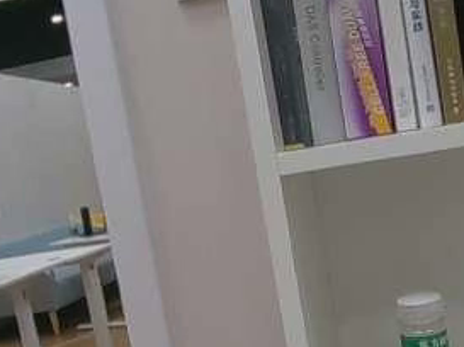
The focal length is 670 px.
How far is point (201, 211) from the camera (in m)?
0.813
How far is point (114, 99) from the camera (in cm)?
80.4
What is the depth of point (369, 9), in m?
0.573
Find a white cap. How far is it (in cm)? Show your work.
Location: (424, 308)
Opposite edges: (398, 309), (446, 309)
Apparent size = 446 − 398 = 48 px
Physical size ≈ 4.1 cm
Depth = focal length × physical size / apparent size = 670 × 4.1 / 48 = 57.2 cm
